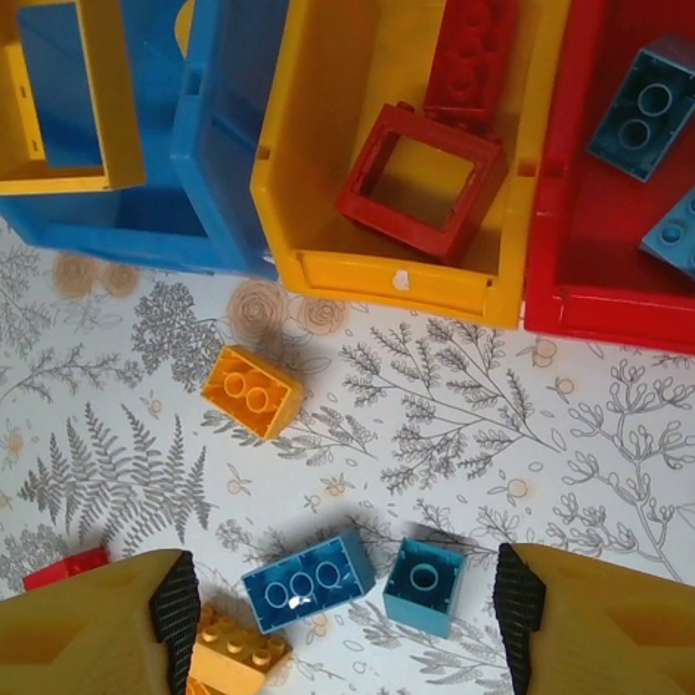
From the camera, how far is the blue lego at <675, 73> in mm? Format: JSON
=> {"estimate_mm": 233}
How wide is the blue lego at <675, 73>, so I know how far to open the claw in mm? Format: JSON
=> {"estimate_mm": 32}
